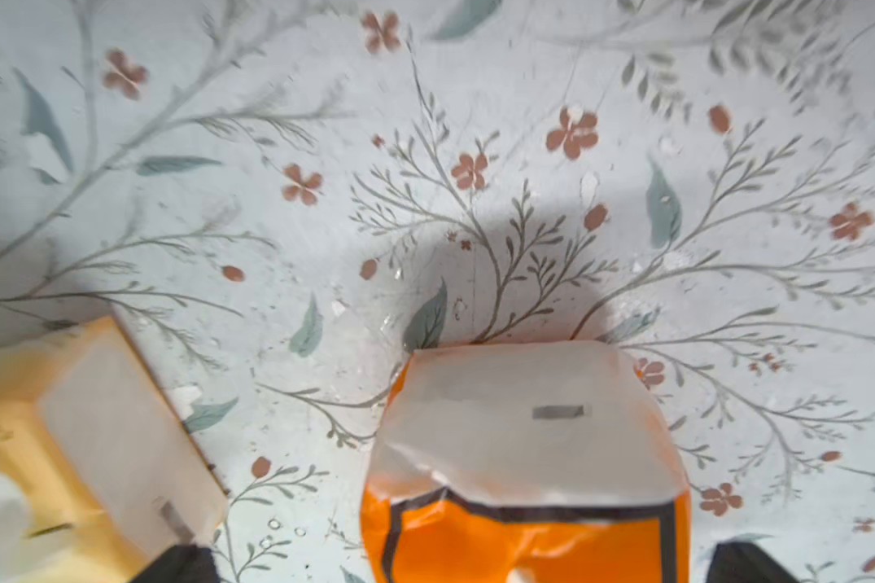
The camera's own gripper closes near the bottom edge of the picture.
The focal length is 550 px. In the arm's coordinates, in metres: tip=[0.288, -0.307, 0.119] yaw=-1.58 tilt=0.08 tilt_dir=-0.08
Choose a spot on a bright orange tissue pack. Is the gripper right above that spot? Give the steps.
Bright orange tissue pack: pixel (522, 466)
Going straight down, the gripper lands at: (476, 287)
Offset right in the picture: about 0.013 m
Offset up in the picture: about -0.023 m
Picture right, in the arm's axes = (cos(yaw), sin(yaw)) = (cos(-1.58), sin(-1.58)) = (-0.009, -1.000)
Picture up, in the arm's axes = (-sin(yaw), cos(yaw)) = (1.000, -0.009)
Move = offset right * picture right + offset up * picture up = 0.013 * (-0.009, -1.000) + (-0.023) * (1.000, -0.009) = (-0.023, -0.013) m
Target = tip + move = (0.288, -0.307) + (-0.023, -0.013) = (0.265, -0.320) m
Distance to move = sqrt((-0.023)^2 + (-0.013)^2) = 0.026 m
Lined up (within 0.02 m)? 0.026 >= 0.02, so no
